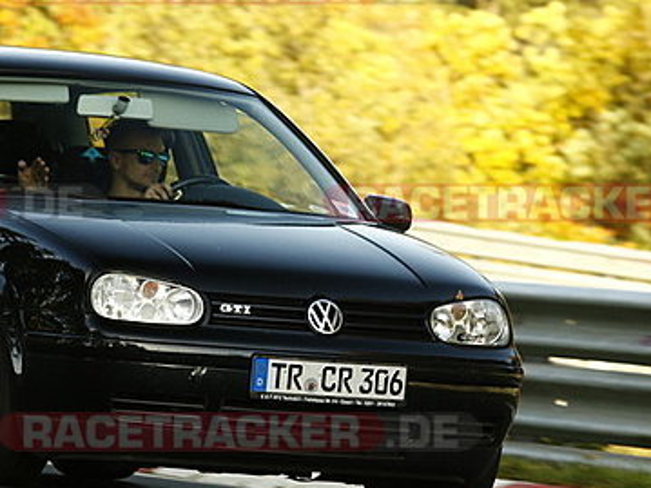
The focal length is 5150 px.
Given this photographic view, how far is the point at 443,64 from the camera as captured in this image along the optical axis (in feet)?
193

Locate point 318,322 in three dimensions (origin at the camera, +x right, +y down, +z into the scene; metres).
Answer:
(-0.02, 0.26, 17.11)

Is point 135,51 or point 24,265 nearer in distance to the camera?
point 24,265

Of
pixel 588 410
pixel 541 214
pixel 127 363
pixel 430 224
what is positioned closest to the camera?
pixel 127 363

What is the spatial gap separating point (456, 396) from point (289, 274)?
2.68ft

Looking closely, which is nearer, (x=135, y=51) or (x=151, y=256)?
(x=151, y=256)

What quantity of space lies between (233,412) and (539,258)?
93.1 feet

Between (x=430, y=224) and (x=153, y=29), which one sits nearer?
(x=430, y=224)

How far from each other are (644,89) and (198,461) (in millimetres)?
41070

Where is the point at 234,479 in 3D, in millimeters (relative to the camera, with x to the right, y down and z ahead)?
(-383, 997, 21761)

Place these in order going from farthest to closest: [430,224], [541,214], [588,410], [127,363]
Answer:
1. [541,214]
2. [430,224]
3. [588,410]
4. [127,363]

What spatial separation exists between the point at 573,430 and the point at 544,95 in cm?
3510

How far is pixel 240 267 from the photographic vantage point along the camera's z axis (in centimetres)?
1714

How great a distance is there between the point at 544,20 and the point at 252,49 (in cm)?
395

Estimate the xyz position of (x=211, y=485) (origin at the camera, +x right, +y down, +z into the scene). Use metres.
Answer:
(-0.47, 1.00, 21.32)

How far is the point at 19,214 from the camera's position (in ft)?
57.9

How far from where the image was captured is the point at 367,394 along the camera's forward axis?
56.4 ft

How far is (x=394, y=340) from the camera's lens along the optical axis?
17.4 metres

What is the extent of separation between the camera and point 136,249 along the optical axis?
1710 centimetres

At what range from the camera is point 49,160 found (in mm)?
18767

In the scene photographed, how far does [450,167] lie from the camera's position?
55504mm

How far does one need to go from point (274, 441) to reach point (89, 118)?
2644 millimetres

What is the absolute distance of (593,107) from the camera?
190 ft
